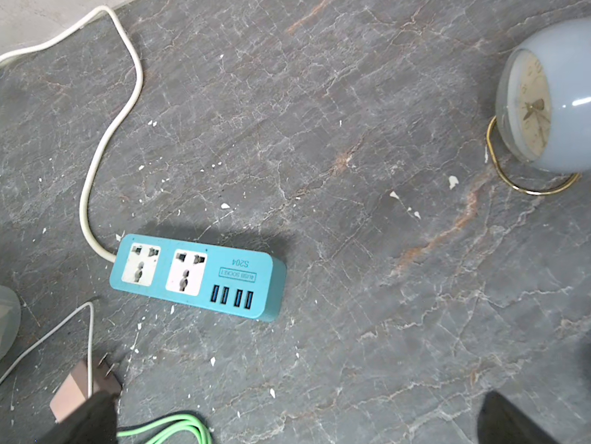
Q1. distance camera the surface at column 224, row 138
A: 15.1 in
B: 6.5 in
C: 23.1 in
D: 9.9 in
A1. A

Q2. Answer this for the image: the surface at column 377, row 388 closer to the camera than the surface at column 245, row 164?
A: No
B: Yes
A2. B

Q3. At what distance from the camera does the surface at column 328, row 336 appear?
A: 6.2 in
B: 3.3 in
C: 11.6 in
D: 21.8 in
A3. C

